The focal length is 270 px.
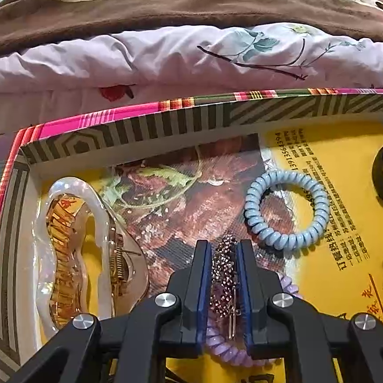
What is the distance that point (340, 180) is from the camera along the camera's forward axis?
6.57 inches

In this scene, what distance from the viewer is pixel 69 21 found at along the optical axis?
1.460ft

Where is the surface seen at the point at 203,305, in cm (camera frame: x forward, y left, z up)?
(8.1, -0.3, -3.6)

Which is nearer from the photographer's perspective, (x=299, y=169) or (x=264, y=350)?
(x=264, y=350)

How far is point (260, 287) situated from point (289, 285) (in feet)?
0.180

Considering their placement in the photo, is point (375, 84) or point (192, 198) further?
point (375, 84)

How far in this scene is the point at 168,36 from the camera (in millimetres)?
401

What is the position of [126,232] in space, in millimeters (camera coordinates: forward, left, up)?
(139, 35, -22)

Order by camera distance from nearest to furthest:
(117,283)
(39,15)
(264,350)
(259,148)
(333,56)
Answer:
(264,350)
(117,283)
(259,148)
(333,56)
(39,15)

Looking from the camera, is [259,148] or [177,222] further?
[259,148]

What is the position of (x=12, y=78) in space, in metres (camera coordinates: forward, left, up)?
(0.392, 0.347, 0.203)

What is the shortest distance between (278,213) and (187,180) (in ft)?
0.200

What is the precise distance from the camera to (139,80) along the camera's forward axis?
424mm

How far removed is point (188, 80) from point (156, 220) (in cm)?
33.1

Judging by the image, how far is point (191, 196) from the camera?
0.166 m

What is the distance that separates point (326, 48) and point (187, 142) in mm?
382

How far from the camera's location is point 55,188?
0.129 meters

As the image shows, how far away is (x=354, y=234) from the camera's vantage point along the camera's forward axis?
14.4cm

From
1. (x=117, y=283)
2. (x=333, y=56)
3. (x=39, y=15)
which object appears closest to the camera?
(x=117, y=283)

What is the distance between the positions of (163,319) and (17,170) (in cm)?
14.1

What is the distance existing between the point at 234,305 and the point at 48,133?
0.669 ft

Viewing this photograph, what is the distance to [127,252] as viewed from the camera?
5.16 inches

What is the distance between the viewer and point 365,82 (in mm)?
407
